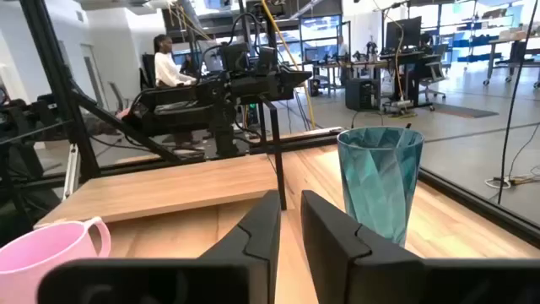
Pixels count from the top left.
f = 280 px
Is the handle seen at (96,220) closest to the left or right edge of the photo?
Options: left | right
left

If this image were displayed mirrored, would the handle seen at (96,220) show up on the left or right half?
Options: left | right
right

